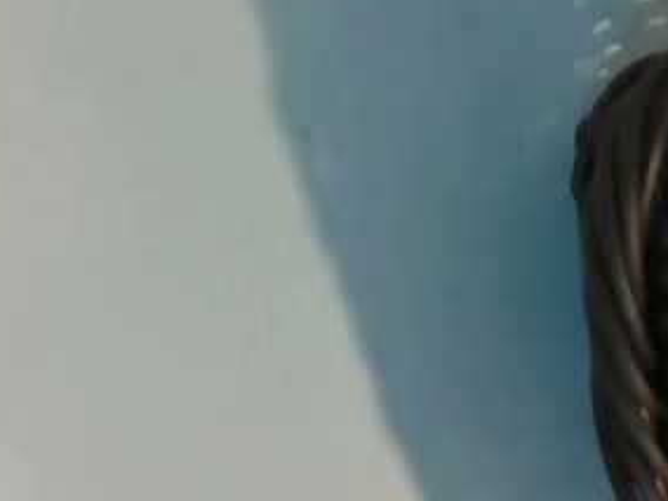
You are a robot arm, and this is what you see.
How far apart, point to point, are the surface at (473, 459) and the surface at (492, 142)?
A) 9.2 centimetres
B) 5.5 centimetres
B
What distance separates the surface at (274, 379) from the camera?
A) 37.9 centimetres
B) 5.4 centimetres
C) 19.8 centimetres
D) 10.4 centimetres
C
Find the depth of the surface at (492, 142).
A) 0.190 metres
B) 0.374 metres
A
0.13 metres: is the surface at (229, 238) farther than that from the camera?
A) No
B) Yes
B
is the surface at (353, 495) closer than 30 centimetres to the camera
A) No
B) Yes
B
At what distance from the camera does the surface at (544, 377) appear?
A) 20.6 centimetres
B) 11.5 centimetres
A
